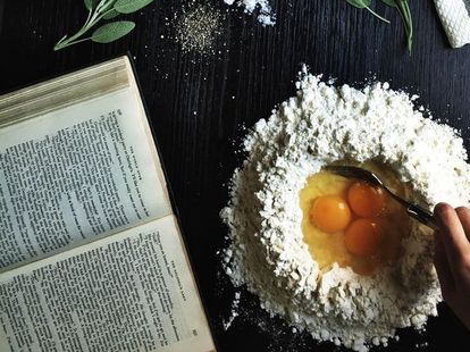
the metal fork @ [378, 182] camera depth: 104.9 cm.
